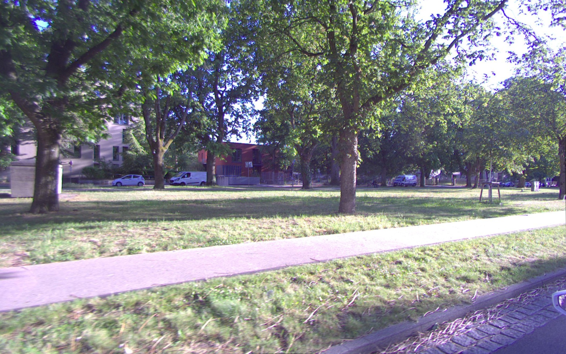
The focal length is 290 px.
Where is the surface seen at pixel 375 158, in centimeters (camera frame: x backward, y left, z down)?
(-4523, -1402, -313)

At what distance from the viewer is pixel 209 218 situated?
8073 millimetres

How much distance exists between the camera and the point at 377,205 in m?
12.5

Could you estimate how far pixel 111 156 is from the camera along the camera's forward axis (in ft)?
157

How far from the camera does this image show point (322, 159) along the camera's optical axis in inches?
2279

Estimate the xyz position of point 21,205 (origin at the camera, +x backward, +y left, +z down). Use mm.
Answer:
(-9048, 8206, 779)

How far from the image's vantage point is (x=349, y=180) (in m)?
10.0

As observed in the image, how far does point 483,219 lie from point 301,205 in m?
6.59

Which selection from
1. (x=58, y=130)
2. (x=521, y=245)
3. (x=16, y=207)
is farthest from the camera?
(x=16, y=207)

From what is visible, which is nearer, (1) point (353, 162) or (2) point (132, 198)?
(1) point (353, 162)

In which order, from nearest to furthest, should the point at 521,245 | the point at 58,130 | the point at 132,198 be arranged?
1. the point at 521,245
2. the point at 58,130
3. the point at 132,198

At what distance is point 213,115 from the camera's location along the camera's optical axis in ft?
105

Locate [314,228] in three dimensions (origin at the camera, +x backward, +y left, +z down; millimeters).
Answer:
(-7314, -742, 1187)

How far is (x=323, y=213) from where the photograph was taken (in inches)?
365

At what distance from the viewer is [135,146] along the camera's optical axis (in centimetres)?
4101

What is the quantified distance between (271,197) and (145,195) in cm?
663

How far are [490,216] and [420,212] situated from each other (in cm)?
259

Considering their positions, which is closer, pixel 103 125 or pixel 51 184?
pixel 51 184

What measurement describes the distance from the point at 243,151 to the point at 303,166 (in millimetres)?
37679

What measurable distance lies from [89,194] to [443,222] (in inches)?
598

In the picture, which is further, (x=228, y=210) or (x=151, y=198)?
(x=151, y=198)

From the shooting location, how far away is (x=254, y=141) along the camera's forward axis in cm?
6001

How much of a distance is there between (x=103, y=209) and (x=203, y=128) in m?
24.5
